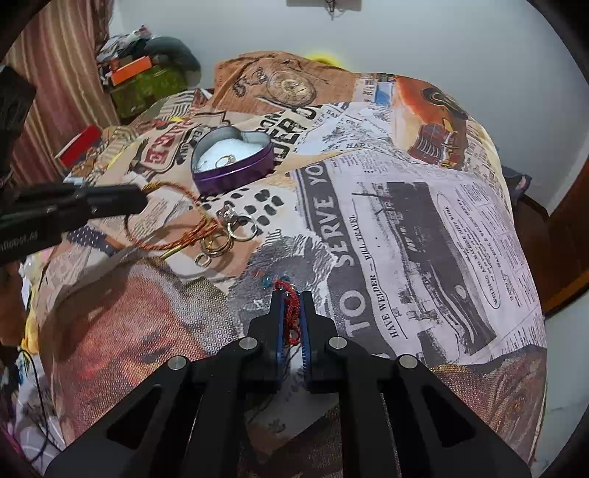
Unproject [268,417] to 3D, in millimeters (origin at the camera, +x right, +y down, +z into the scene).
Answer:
(-8, 70, 71)

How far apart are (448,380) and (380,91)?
705 millimetres

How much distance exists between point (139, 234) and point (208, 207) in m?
0.099

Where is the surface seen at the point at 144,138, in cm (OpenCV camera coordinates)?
(-25.5, -18.8, 31.6)

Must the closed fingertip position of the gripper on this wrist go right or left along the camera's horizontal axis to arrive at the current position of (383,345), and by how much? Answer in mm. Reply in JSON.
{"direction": "right", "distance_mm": 48}

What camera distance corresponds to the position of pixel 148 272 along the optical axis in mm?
132

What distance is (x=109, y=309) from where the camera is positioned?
107 mm

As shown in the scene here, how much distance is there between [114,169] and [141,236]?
0.816 ft

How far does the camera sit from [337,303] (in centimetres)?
12.1

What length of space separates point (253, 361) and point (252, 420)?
0.029m

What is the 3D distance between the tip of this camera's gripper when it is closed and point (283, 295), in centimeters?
1.9

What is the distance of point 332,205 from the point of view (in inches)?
6.84

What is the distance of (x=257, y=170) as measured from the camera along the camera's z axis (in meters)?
0.243

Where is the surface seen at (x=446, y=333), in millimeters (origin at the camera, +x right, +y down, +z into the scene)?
(99, 56, 108)

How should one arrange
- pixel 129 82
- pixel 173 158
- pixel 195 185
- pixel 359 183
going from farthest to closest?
pixel 129 82, pixel 173 158, pixel 195 185, pixel 359 183

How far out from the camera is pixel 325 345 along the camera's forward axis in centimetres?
7.6

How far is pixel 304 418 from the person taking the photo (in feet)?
0.234

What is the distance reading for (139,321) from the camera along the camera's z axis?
0.104 metres

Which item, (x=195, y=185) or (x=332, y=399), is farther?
(x=195, y=185)

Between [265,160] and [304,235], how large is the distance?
12.8 centimetres

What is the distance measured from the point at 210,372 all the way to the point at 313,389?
36mm

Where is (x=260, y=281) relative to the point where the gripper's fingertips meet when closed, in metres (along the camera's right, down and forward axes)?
(-0.017, -0.014, 0.003)

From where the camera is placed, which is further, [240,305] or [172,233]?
[172,233]

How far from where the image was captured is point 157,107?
84.9 cm

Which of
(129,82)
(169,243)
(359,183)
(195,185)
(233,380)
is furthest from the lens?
(129,82)

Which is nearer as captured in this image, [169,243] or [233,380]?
[233,380]

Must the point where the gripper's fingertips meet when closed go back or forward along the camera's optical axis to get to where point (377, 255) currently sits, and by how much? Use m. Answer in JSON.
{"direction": "forward", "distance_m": 0.020}
